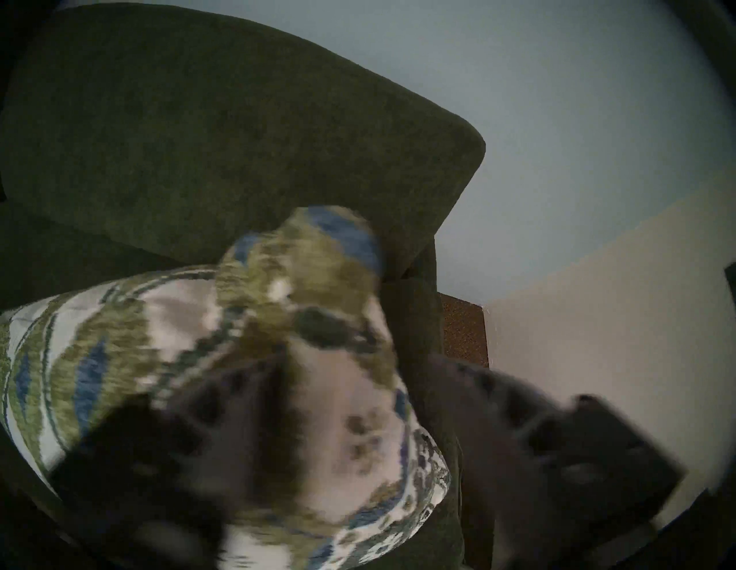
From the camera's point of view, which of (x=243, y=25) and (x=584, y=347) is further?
(x=584, y=347)

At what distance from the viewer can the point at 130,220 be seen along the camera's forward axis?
1.514 ft

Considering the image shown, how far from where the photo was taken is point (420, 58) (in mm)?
586

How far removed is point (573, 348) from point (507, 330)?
1.262ft

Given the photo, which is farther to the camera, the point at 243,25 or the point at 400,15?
the point at 400,15

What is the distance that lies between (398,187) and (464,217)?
650mm

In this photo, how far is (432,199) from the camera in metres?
0.49

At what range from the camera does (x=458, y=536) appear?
12.62 inches

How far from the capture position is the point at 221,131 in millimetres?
383

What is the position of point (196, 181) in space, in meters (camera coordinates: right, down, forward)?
(-0.268, -0.163, 0.423)

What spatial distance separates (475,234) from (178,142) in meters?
1.02

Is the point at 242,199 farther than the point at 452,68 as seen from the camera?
No

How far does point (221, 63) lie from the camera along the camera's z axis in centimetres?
33.6

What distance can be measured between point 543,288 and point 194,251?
1435 mm

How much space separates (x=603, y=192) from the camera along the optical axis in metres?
0.82

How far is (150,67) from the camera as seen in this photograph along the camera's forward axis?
1.036ft

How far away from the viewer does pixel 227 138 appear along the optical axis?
0.39 m

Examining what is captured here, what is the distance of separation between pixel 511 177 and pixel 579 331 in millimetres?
738

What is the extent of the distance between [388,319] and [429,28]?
0.63 metres

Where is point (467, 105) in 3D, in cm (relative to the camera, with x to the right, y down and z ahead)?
(26.9, -45.8, 66.8)

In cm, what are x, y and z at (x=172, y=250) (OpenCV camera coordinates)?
(-37.7, -6.3, 52.0)

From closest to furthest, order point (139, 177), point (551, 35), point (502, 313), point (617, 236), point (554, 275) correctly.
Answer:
point (139, 177) < point (551, 35) < point (617, 236) < point (554, 275) < point (502, 313)

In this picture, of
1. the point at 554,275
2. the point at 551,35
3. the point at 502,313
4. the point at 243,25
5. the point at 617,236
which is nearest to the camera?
the point at 243,25
